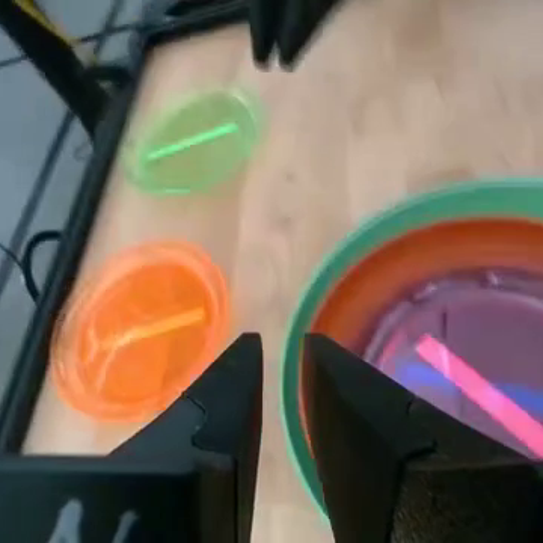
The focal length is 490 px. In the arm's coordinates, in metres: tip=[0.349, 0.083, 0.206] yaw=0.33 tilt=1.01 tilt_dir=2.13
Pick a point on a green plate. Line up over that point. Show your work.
Green plate: at (189, 153)
Spot straight below the gripper: (390, 517)
Offset right in the image ≈ -0.144 m
Offset up in the image ≈ 0.354 m
Image right, in the arm's axes = (cos(yaw), sin(yaw)) = (cos(0.33), sin(0.33)) = (0.946, 0.324)
Image up, in the arm's axes = (-sin(yaw), cos(yaw)) = (-0.324, 0.946)
Move = offset right × image right + offset up × image up = -0.144 × (0.946, 0.324) + 0.354 × (-0.324, 0.946) = (-0.251, 0.288) m
Goal = tip + move = (0.349, 0.083) + (-0.251, 0.288) = (0.098, 0.371) m
Length of the move = √((-0.251)² + 0.288²) = 0.382 m
Lined up to begin with (within 0.02 m)? 0.382 ≥ 0.02, so no
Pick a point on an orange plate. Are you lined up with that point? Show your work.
Orange plate: at (142, 323)
Spot straight below the gripper: (390, 517)
Offset right in the image ≈ -0.175 m
Offset up in the image ≈ 0.156 m
Image right, in the arm's axes = (cos(yaw), sin(yaw)) = (cos(0.33), sin(0.33)) = (0.946, 0.324)
Image up, in the arm's axes = (-sin(yaw), cos(yaw)) = (-0.324, 0.946)
Move = offset right × image right + offset up × image up = -0.175 × (0.946, 0.324) + 0.156 × (-0.324, 0.946) = (-0.216, 0.091) m
Goal = tip + move = (0.349, 0.083) + (-0.216, 0.091) = (0.133, 0.174) m
Length of the move = √((-0.216)² + 0.091²) = 0.234 m
Lined up (within 0.02 m)? 0.234 ≥ 0.02, so no
